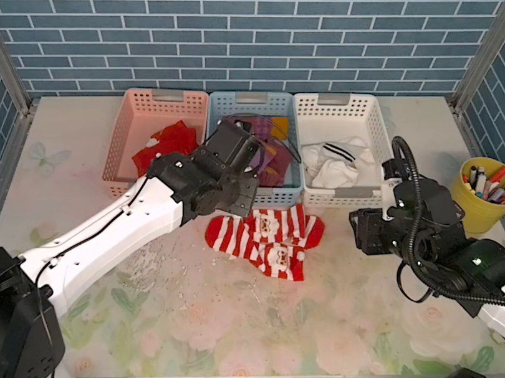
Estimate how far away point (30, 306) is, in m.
0.423
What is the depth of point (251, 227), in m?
0.984
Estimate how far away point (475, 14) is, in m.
1.066
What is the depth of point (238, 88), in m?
1.236
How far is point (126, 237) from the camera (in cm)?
49.8
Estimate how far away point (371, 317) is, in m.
0.877
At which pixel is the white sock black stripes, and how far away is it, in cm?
(338, 167), 100.5 cm
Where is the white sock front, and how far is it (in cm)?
(351, 149), 107.3 cm
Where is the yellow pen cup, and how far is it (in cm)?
(487, 189), 92.4 cm
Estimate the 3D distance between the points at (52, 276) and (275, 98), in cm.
78.9
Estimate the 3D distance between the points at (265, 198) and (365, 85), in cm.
47.0
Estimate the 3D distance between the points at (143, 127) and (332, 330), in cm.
64.6
